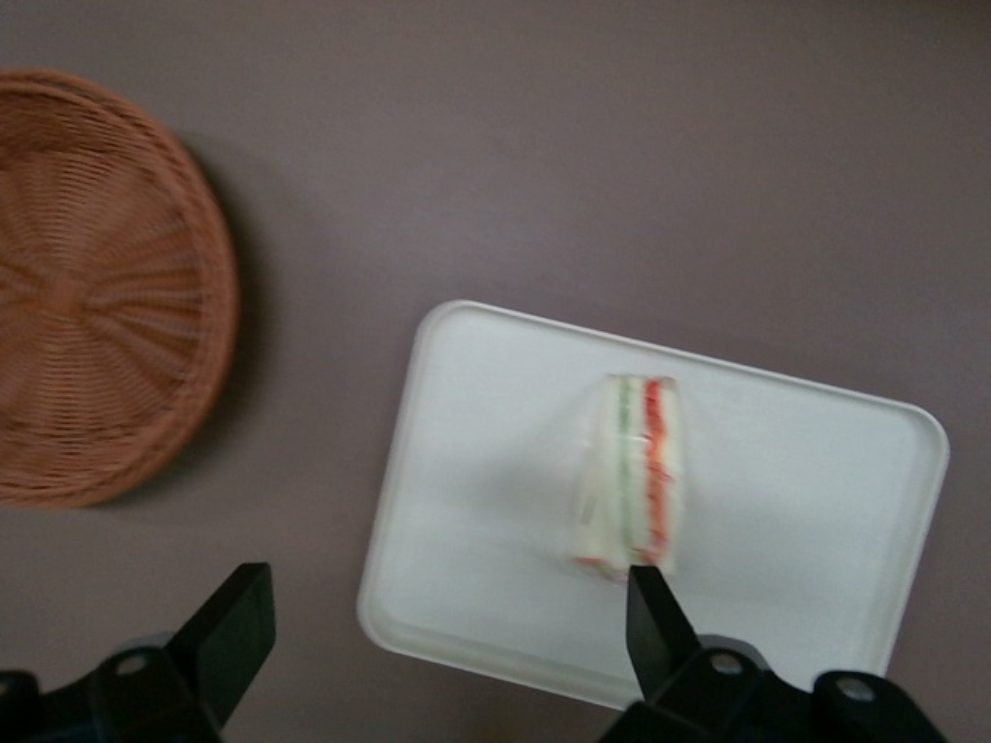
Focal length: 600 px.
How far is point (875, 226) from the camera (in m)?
0.417
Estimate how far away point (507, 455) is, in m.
0.440
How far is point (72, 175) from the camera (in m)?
0.432
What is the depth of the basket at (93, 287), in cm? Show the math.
Real span ≈ 26.0 cm
Edge pixels: (120, 98), (120, 494)
Span in the image = 494 - 98 = 396 px
Distance from the camera = focal length * real span / span in the image = 600 * 26.0 / 396 = 39.4 cm
